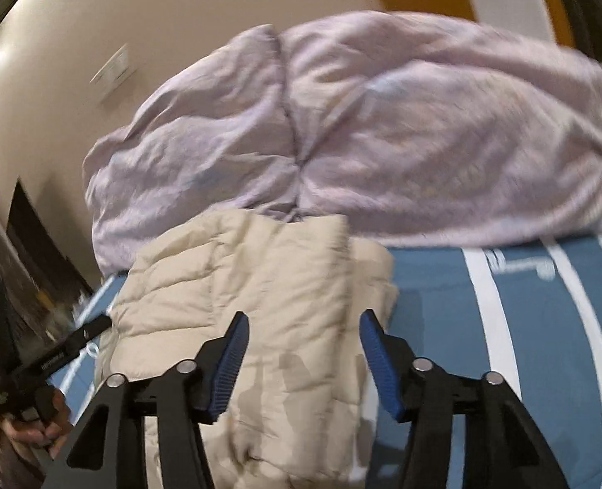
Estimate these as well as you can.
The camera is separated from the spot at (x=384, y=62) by 9.2 in.
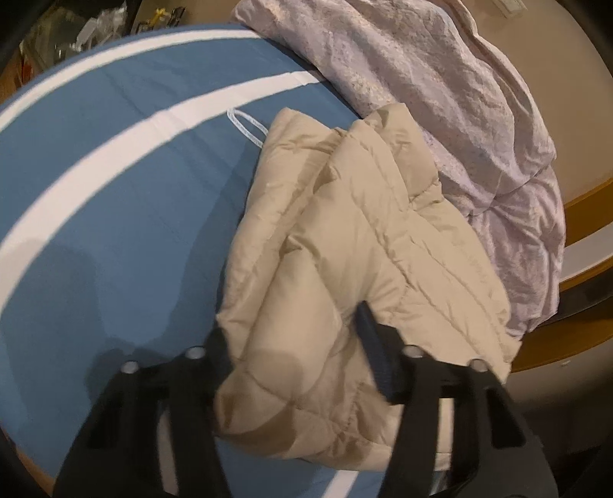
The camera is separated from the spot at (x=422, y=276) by 6.5 in.
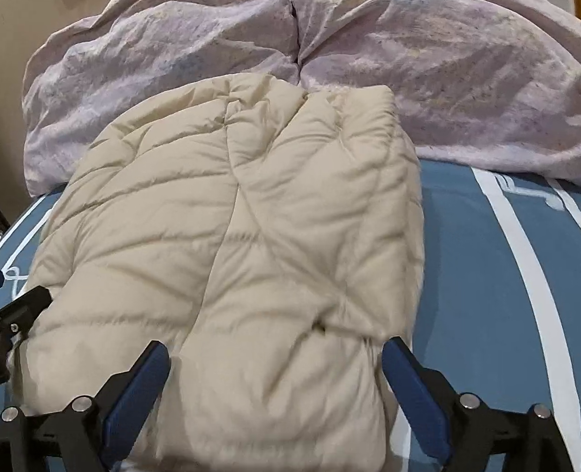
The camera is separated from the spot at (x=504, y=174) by 11.0 in.
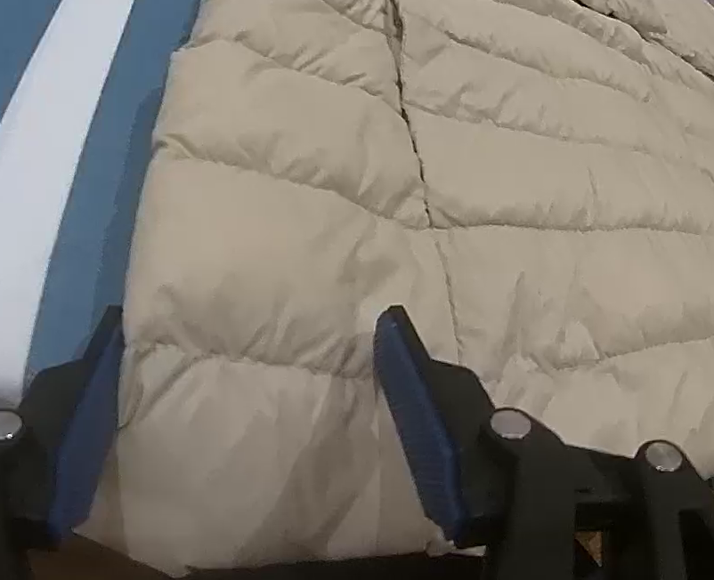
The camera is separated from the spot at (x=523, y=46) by 9.1 in.
